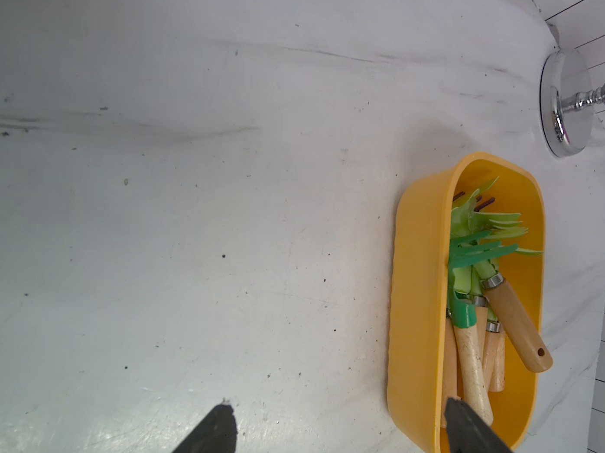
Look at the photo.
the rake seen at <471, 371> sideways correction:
12.4 cm to the right
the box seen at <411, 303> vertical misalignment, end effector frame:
5.7 cm down
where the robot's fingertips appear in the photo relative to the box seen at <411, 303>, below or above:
below
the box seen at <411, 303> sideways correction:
6.7 cm to the right
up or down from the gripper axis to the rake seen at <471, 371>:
down
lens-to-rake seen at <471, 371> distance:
25.5 cm
